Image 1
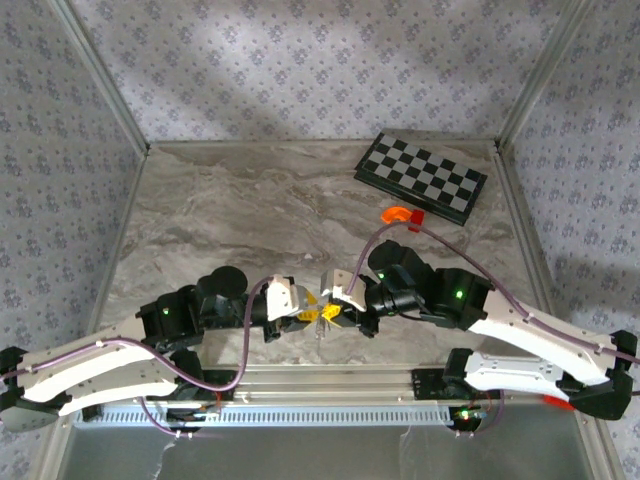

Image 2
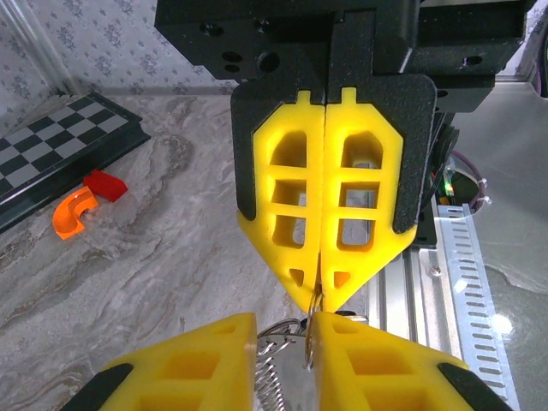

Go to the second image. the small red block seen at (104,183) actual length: 2.7 inches
